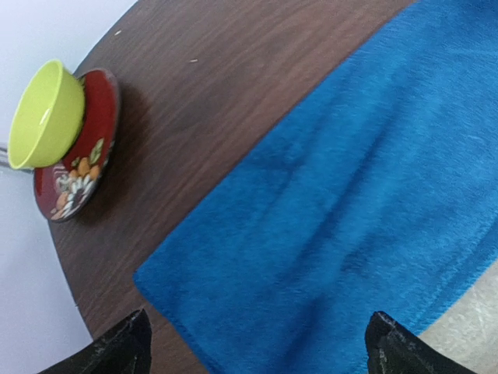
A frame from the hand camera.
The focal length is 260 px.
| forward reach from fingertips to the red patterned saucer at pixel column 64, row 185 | 5.2 in |
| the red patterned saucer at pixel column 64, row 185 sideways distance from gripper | left 7.6 in |
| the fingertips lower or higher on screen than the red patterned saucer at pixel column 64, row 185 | lower |
